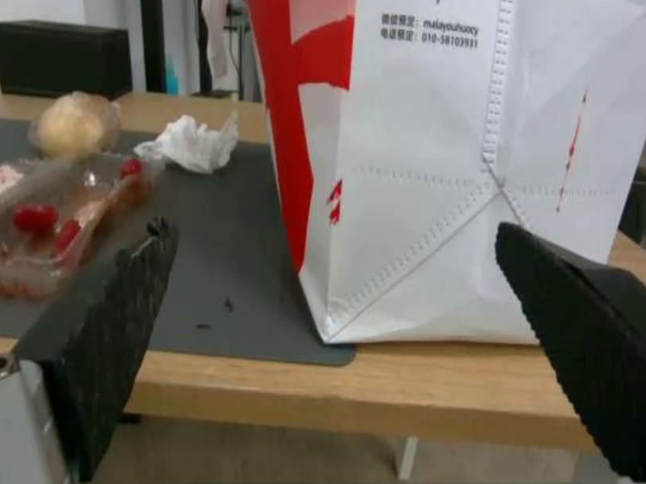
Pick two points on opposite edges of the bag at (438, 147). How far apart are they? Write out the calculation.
Actual span ≈ 25.3 cm
Edges: (271, 147), (643, 147)
Span in pixels = 643 - 271 = 372 px
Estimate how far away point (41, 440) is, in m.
0.066
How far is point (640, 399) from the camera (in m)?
0.073
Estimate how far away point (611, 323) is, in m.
0.079
